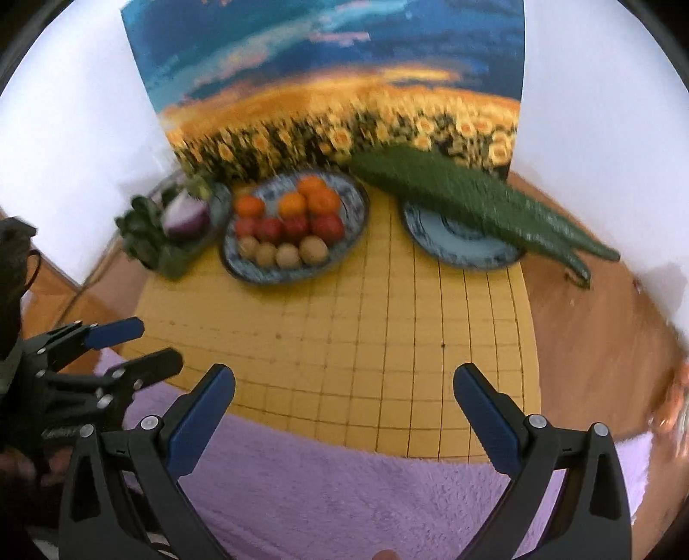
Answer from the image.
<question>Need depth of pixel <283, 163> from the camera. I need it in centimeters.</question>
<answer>Roughly 32.9 centimeters from the viewpoint.</answer>
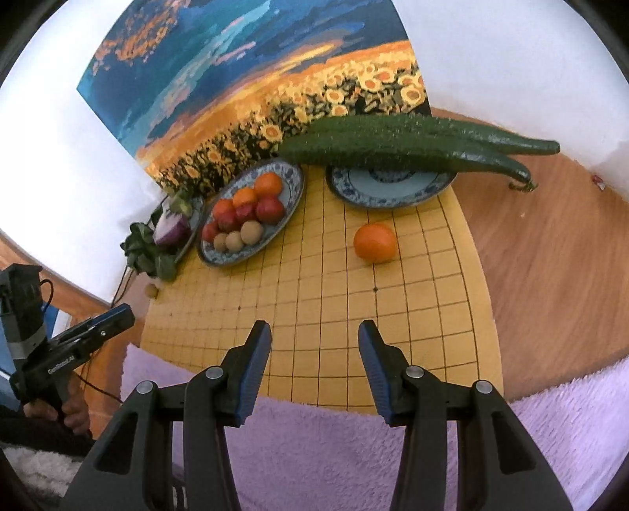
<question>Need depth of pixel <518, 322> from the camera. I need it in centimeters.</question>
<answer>Roughly 12.2 centimeters from the viewpoint.</answer>
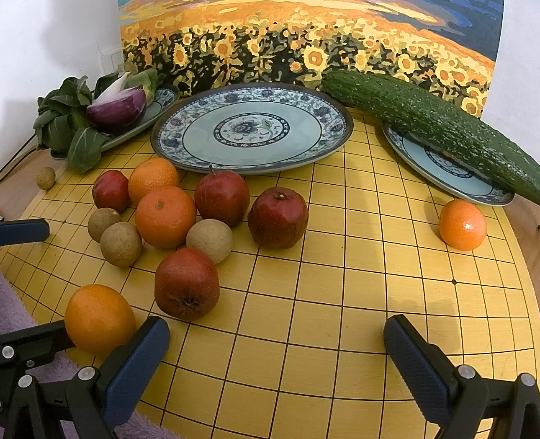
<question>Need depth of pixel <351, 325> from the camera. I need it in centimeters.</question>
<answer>Roughly 10.9 centimeters from the viewpoint.</answer>
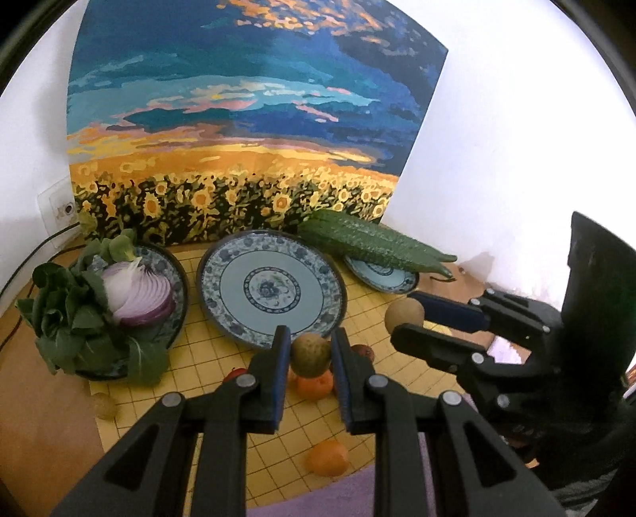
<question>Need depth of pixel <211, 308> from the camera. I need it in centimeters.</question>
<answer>Roughly 23.0 centimeters from the viewpoint.</answer>
